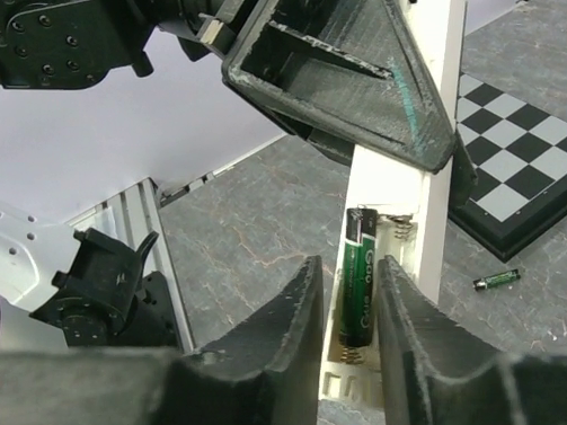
The depth of the surface at [454, 204] is 16.9 centimetres.
From where the picture was taken, the surface at [292, 327] is about 9.0 centimetres away.
Looking at the surface at [153, 264] and the surface at [71, 272], the one further back is the surface at [153, 264].
The surface at [402, 217] and the surface at [115, 205] differ in depth, and the closer of them is the surface at [402, 217].
Taking depth into account, the surface at [10, 155] and the surface at [71, 272] are 34.7 centimetres apart.
